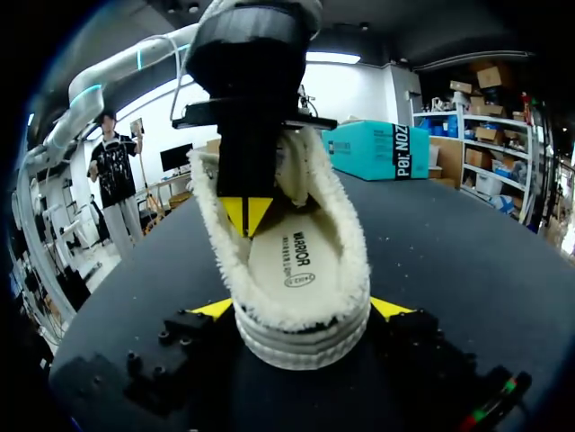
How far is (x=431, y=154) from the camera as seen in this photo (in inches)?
59.79

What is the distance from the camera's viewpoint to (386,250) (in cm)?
16.2

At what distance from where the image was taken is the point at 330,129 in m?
0.14

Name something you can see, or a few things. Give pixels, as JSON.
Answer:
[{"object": "insole", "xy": [293, 261]}]

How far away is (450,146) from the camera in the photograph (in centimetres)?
138.2

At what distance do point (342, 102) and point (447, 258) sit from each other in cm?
354.5

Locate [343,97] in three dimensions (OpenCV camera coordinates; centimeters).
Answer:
(78.0, -238.4, 271.2)

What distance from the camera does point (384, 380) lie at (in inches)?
2.35

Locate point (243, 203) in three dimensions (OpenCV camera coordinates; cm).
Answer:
(-4.6, -2.2, 14.8)

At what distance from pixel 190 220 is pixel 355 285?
315mm

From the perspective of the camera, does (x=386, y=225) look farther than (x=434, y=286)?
Yes

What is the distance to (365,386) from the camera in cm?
6.0

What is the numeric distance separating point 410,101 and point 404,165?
362.9cm

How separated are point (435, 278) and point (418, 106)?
13.331 ft

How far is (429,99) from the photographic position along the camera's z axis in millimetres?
2297

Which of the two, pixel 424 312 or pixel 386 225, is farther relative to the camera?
pixel 386 225

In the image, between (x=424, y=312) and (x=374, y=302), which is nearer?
(x=424, y=312)

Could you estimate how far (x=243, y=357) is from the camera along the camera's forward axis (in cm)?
8.1
